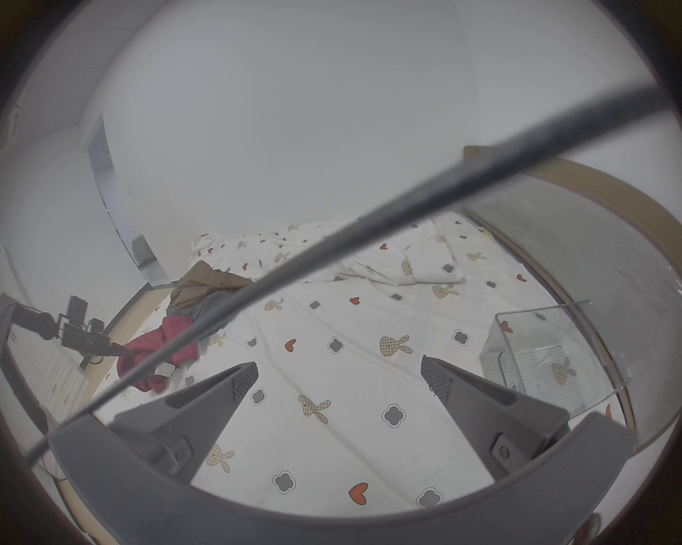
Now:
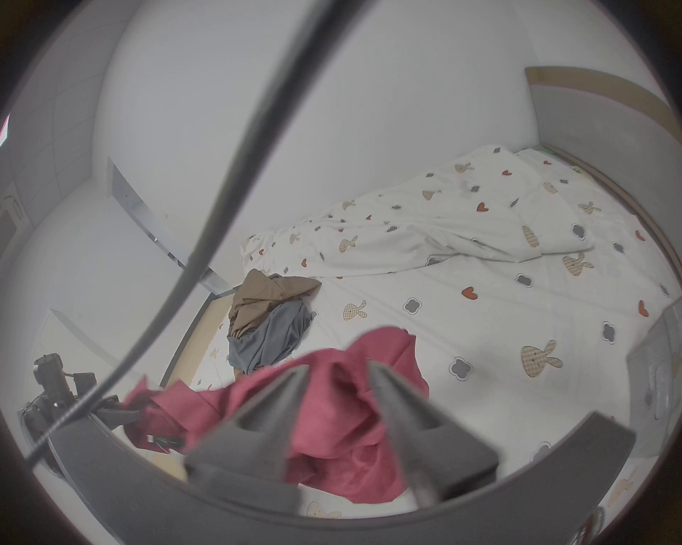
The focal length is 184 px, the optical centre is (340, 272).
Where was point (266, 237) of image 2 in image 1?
[217, 238]
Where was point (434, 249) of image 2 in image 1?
[340, 269]
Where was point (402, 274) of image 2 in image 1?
[314, 284]
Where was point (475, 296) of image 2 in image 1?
[358, 303]
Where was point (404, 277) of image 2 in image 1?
[315, 286]
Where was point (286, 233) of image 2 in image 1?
[236, 239]
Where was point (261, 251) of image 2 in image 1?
[210, 250]
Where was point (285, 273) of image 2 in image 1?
[227, 270]
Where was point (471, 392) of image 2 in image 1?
[340, 361]
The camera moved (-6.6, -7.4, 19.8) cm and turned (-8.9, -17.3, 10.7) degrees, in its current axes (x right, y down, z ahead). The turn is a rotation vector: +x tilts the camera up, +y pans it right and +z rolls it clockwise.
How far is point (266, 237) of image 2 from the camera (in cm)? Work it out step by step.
Match in image 1: (217, 238)
Lens distortion: too large to triangulate
Depth: about 116.0 cm
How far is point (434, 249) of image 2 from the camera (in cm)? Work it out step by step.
Match in image 1: (340, 269)
Lens distortion: too large to triangulate
Depth: about 48.3 cm
